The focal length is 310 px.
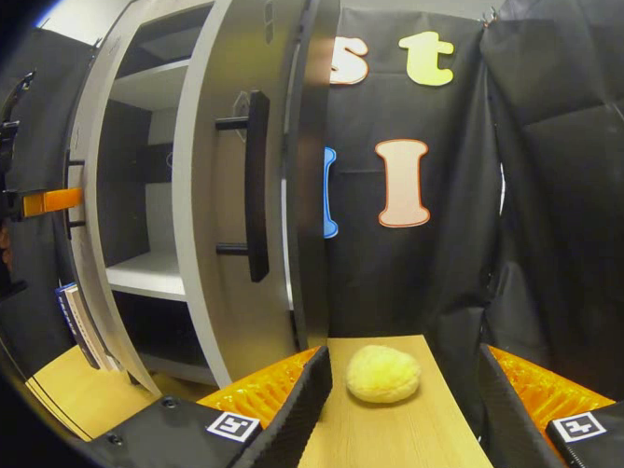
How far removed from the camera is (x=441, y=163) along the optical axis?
0.252m

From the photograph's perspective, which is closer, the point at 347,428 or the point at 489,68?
the point at 347,428

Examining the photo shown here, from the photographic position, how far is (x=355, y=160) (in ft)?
0.852

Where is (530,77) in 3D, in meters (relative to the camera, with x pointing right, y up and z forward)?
(0.140, 0.127, 0.138)

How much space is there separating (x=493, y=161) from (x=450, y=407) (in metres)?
0.239

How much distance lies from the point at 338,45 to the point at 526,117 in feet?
0.637

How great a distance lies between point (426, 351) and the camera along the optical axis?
0.235 metres

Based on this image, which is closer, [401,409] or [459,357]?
[401,409]

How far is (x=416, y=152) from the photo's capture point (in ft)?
0.826

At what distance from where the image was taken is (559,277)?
0.502 ft

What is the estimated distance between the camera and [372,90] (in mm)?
246

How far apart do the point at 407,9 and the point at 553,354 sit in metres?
0.416

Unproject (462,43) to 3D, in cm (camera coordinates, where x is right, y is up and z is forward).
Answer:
(13.6, 22.9, 22.1)

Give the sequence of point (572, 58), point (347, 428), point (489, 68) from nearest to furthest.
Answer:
point (572, 58) < point (347, 428) < point (489, 68)

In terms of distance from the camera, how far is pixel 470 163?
0.799 feet

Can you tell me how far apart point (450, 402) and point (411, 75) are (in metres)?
0.317

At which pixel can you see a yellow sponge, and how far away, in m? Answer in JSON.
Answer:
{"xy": [384, 375], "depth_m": 0.169}

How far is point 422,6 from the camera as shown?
220 mm
